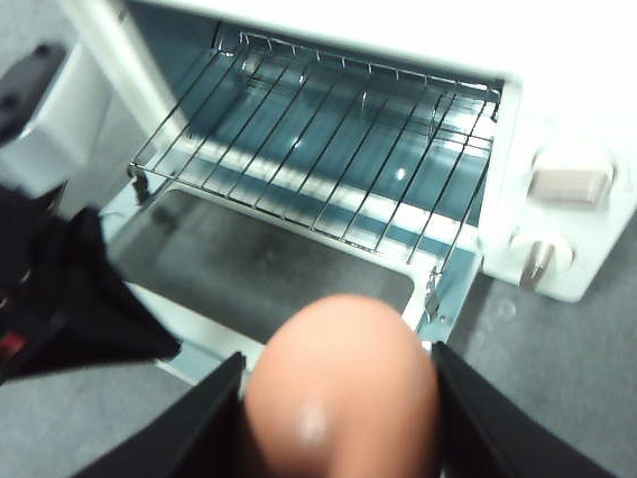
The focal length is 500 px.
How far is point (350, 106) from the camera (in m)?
0.466
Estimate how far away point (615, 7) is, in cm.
22.1
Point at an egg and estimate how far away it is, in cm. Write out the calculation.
Pixel: (338, 434)
Edges: (242, 403), (439, 403)
Size in pixels = 439 - 242 = 197 px
Real size ≈ 3.9 cm
Depth = focal length · real size / size in pixels = 500 · 3.9 / 197 = 9.9 cm
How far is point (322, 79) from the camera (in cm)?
48.8
